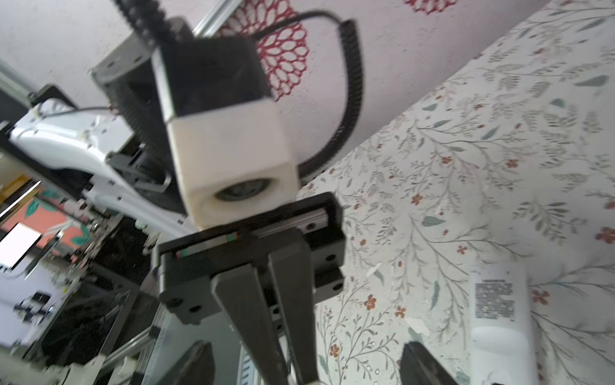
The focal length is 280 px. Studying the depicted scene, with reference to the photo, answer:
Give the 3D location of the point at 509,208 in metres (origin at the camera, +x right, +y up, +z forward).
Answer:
(0.239, -0.018, 0.326)

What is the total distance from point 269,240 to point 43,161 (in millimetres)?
377

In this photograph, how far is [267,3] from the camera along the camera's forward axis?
1.777ft

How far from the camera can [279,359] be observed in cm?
10.9

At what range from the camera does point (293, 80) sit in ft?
2.041

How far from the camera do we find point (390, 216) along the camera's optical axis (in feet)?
1.451

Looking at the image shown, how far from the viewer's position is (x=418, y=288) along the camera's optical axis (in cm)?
34.2

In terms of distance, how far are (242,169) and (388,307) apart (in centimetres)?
33.9

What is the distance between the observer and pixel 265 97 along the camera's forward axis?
0.080 m

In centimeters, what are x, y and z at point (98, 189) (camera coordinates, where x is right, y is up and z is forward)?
(-27.2, 0.4, 35.8)

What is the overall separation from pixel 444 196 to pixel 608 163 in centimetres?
16.4

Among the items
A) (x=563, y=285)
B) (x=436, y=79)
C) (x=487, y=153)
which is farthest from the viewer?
(x=436, y=79)

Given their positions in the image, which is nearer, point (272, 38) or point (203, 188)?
point (203, 188)

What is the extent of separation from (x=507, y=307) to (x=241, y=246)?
0.864 feet

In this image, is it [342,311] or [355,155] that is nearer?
[342,311]

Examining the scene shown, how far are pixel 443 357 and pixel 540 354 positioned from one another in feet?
0.269

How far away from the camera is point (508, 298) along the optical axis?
260 millimetres

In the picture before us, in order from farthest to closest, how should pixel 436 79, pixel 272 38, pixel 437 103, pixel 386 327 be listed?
pixel 436 79
pixel 272 38
pixel 437 103
pixel 386 327

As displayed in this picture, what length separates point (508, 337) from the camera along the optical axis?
242 mm

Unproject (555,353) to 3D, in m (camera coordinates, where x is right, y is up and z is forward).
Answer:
(0.211, -0.128, 0.231)

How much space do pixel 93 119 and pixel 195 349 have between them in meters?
0.324

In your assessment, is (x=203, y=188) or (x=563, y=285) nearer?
(x=203, y=188)

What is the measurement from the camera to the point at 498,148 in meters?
0.384
